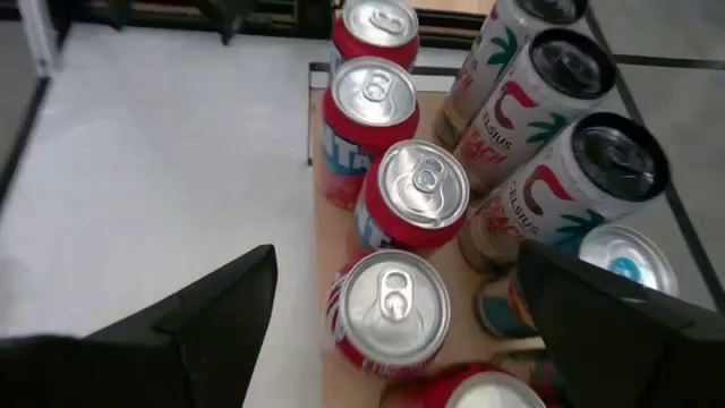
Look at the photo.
Q: Checking: how far is the red can at column 487, row 390 from my camera right now? Reply in plain English.
A: I'd estimate 0.165m.
Q: Which object has the greater depth, the point at column 206, row 358 or the point at column 426, row 210? Reply in plain English.
A: The point at column 426, row 210, it's more distant.
Q: Does the point at column 421, row 363 lie farther from the camera than the point at column 559, row 77? Write 1 for yes and 0 for no.
A: 0
Q: What's the range from the camera to the point at column 283, row 339? Reply in plain English.
A: 0.421m or so.
Q: How long would a straight line from the point at column 421, row 363 to the red can at column 487, row 390 be? Reply in plain English.
A: They're about 0.031m apart.
Q: How far apart, point to point, are the point at column 110, row 245 and the point at column 206, row 358? Reply in plain English.
A: 0.465m or so.
Q: which is nearer, the point at column 110, row 245 or the point at column 369, row 354
Reply in plain English.
A: The point at column 369, row 354 is nearer.
